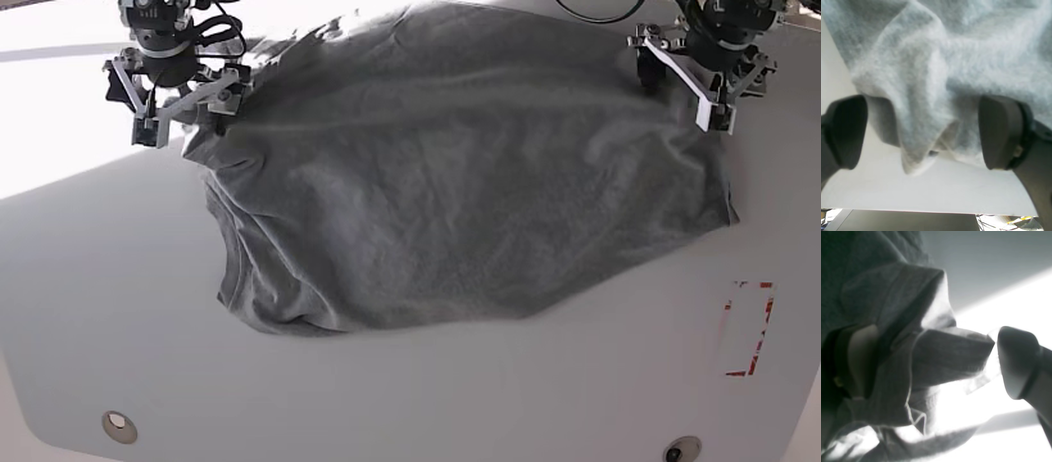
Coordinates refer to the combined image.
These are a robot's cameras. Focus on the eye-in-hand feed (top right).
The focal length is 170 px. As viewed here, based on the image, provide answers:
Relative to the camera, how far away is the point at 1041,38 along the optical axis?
0.118m

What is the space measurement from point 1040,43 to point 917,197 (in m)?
0.162

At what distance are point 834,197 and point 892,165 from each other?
0.235 ft

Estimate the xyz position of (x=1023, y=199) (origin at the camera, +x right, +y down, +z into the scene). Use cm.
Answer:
(8.0, 7.7, 16.3)

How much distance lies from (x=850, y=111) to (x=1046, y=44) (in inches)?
5.07

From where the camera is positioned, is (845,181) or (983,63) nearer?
(983,63)

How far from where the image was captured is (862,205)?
171mm

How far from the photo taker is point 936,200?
16.7cm

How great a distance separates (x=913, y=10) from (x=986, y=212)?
176 millimetres

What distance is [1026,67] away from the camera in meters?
0.116

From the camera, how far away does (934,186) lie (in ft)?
0.544

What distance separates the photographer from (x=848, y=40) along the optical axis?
11.9cm

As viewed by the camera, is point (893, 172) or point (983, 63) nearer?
point (983, 63)

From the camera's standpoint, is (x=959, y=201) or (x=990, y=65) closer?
(x=990, y=65)

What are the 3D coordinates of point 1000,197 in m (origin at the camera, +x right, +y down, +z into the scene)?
(0.059, 0.076, 0.164)

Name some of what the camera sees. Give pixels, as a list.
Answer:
- T-shirt (917,141)

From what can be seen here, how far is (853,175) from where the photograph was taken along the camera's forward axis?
16.8cm

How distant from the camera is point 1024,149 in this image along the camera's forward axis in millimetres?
78
